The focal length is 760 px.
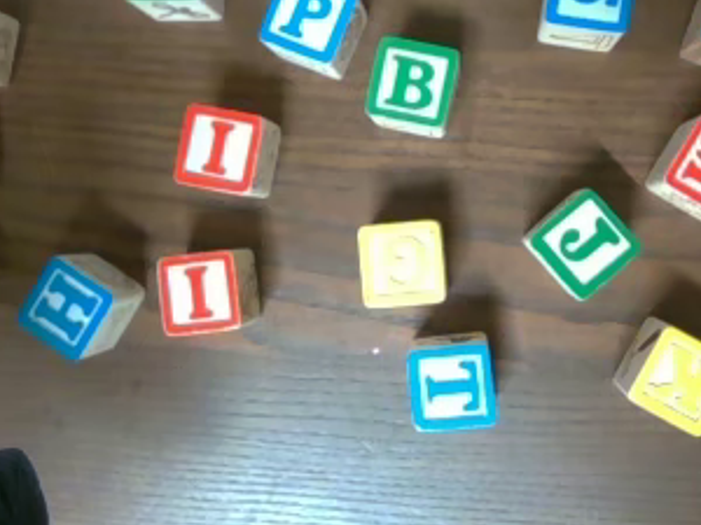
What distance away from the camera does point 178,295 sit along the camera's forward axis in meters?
0.292

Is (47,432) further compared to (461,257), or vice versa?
(47,432)

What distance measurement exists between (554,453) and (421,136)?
13.8 centimetres

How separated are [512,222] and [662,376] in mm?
81

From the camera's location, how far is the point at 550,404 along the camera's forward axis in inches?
11.86

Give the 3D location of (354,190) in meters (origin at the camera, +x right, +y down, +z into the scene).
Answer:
(0.002, -0.030, 0.310)

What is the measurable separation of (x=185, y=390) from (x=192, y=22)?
154 millimetres

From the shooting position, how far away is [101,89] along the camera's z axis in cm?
32.5

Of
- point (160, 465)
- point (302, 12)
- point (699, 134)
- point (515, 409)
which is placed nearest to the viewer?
point (699, 134)

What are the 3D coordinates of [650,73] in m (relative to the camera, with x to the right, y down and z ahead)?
(0.119, -0.075, 0.289)

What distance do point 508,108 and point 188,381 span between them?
173 mm

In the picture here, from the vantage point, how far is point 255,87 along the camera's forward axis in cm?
31.5

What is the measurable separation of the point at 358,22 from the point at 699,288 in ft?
0.558

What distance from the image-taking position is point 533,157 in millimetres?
298

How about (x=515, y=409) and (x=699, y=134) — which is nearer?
(x=699, y=134)

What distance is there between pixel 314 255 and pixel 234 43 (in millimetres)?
95

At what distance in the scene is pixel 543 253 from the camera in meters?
0.270

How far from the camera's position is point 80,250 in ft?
1.081

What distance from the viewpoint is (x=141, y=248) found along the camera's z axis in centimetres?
32.5

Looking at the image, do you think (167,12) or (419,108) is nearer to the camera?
(419,108)

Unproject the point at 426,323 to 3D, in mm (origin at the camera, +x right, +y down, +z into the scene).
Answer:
(31, 24, 307)

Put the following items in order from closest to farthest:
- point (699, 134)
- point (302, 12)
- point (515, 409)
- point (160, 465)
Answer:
point (699, 134) → point (302, 12) → point (515, 409) → point (160, 465)

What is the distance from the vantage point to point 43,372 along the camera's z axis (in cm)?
33.4
